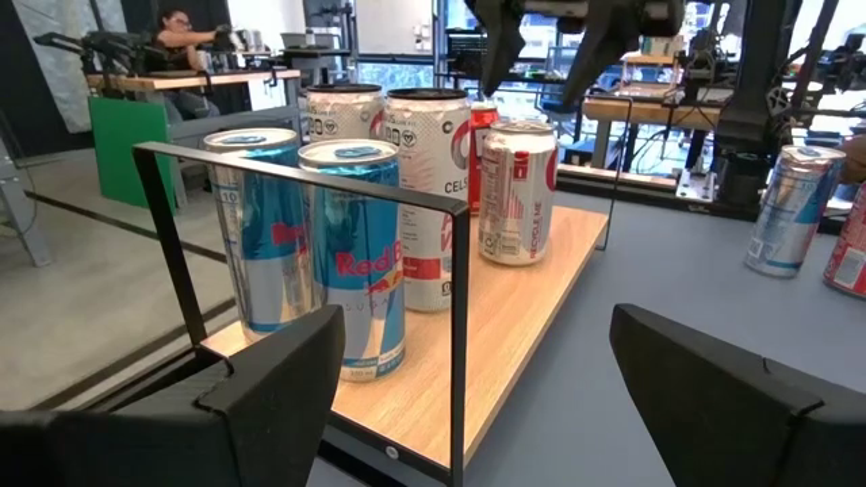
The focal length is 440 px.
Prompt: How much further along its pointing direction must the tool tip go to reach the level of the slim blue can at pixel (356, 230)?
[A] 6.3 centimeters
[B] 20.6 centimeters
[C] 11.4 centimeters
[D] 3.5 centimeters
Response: [C] 11.4 centimeters

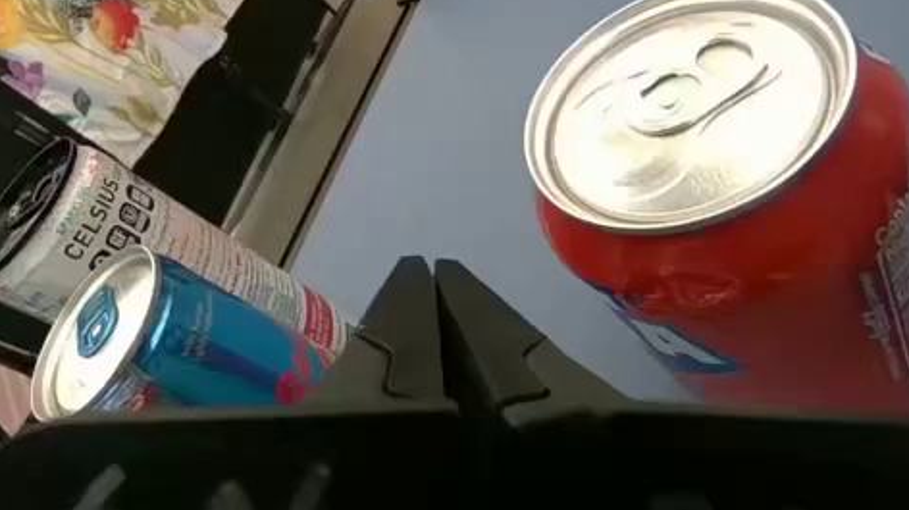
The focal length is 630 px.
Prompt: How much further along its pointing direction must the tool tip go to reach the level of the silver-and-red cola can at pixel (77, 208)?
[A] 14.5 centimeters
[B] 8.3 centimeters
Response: [B] 8.3 centimeters

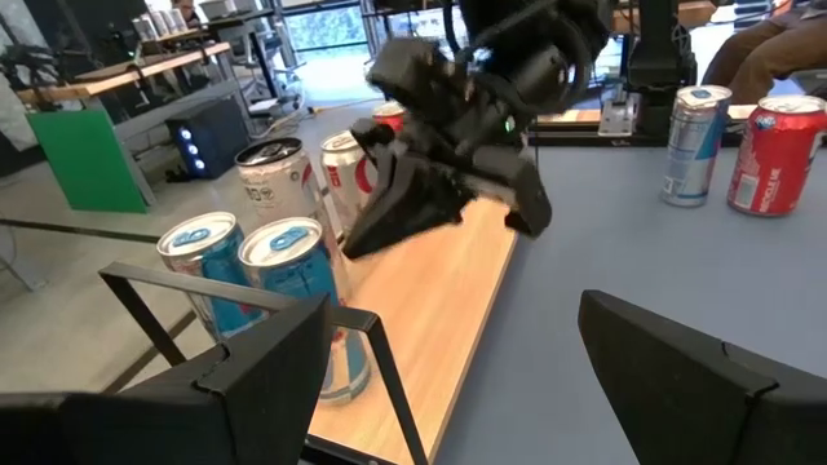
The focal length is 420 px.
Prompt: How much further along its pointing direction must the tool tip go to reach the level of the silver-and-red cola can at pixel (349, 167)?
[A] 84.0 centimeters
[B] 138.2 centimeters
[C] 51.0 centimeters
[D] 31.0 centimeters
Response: [D] 31.0 centimeters

